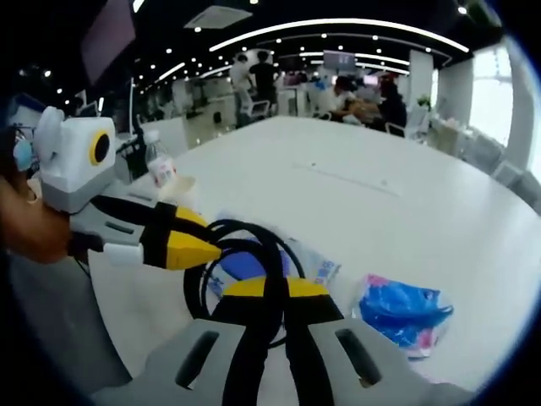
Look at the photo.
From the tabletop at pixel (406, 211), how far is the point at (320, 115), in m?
2.32 meters.
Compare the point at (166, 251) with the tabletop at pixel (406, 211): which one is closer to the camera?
The point at (166, 251).
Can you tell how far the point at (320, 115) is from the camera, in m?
2.25 meters.
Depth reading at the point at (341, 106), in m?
2.09 meters.
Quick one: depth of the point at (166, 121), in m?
1.68 meters.
